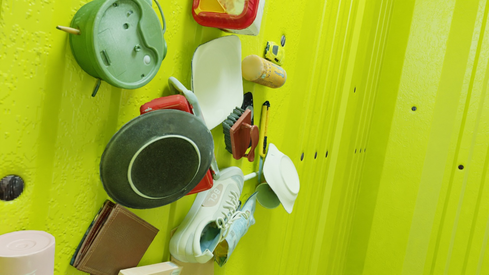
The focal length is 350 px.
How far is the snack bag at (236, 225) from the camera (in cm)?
84.8
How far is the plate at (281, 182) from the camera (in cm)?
94.9
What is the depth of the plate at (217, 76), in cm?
67.4
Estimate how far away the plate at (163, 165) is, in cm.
52.9
